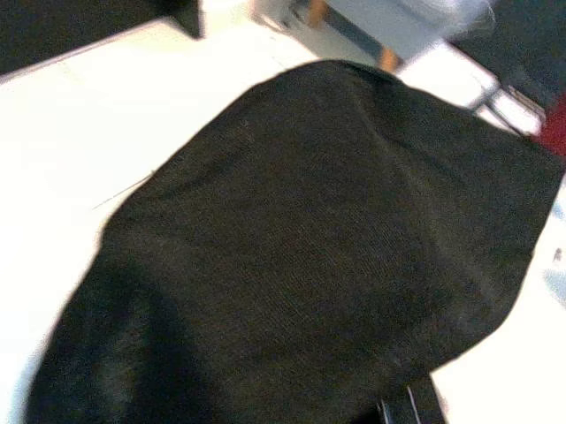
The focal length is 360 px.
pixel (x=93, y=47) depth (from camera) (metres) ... 1.057
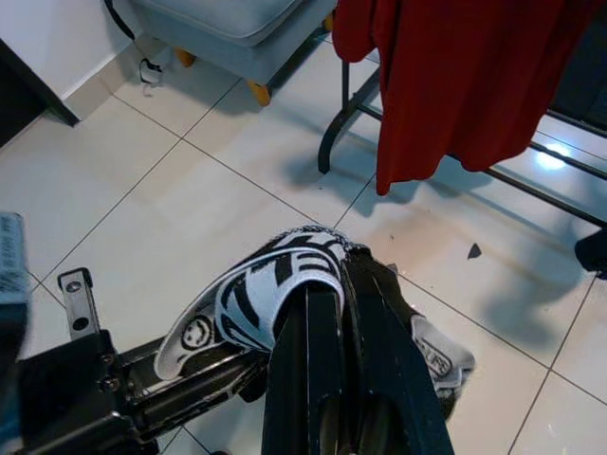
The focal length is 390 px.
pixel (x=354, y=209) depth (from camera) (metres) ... 0.943
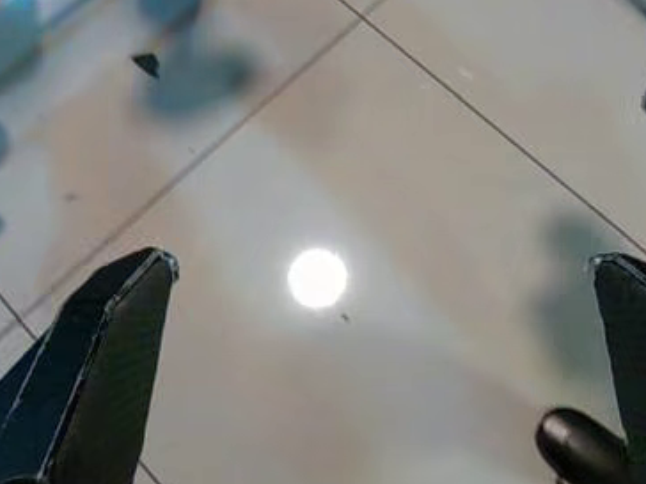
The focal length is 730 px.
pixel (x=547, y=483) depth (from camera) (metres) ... 0.709
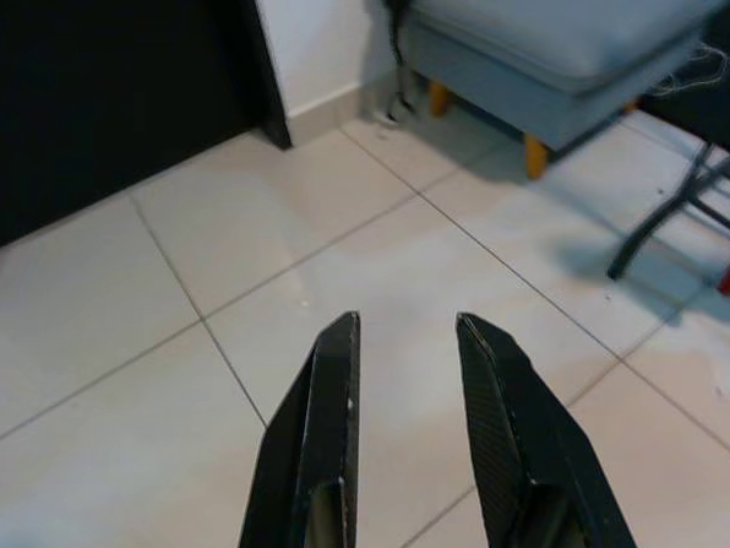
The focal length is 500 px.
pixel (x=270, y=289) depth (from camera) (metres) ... 0.938
